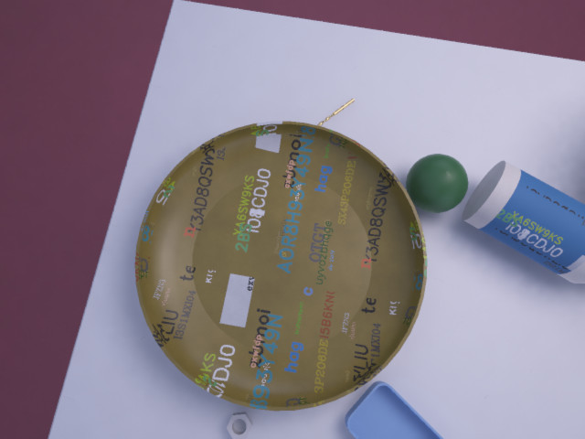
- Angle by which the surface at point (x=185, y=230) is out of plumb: 70°
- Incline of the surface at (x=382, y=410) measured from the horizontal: 0°
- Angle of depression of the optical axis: 75°
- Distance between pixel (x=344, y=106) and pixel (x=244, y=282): 0.21 m
